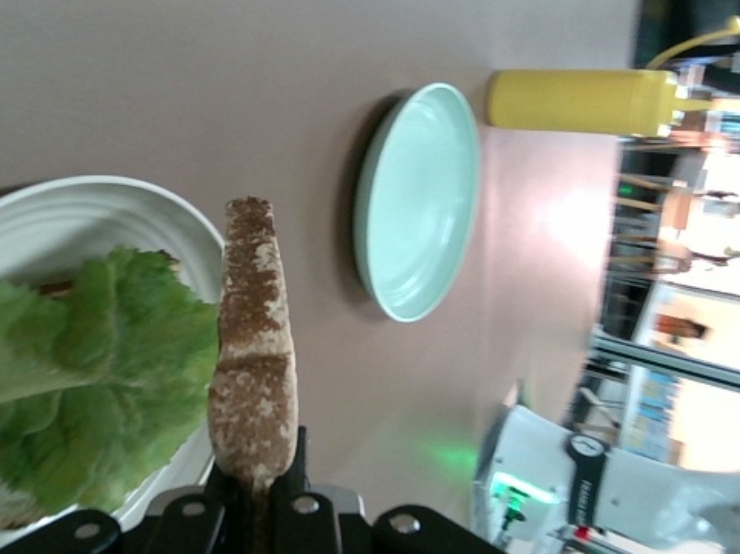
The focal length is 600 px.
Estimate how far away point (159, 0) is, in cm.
28.4
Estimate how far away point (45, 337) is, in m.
0.226
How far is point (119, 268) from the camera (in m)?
0.246
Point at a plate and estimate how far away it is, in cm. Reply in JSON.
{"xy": [419, 174], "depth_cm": 52.8}
